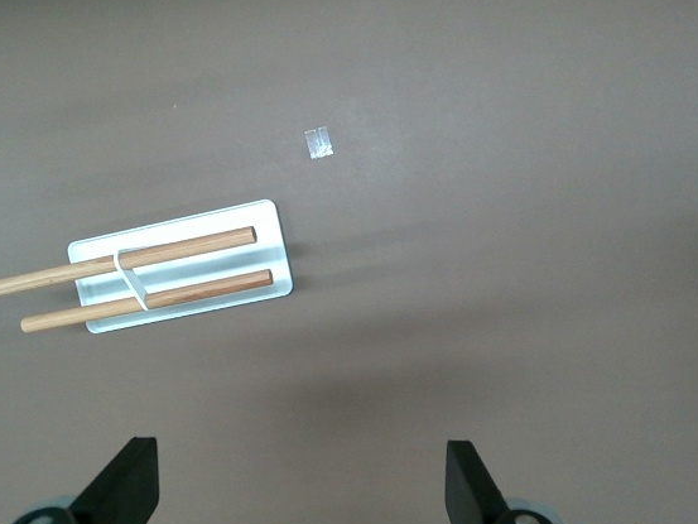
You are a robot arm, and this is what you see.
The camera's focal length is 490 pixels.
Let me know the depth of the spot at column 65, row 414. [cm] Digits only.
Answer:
55.3
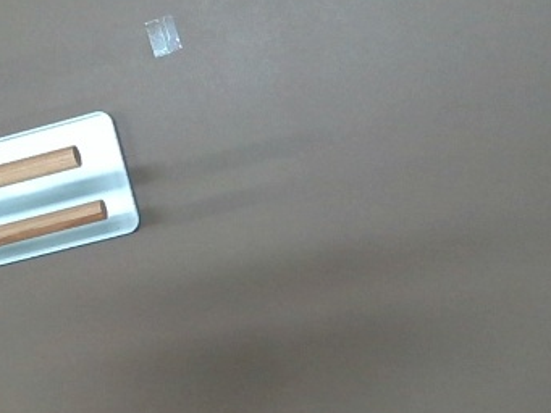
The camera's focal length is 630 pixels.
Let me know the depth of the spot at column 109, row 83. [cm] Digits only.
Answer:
51.5
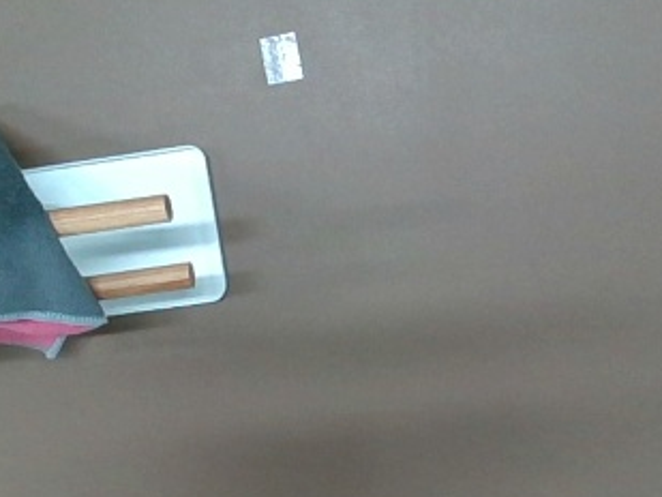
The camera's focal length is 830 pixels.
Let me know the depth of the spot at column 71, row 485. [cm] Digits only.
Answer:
58.3
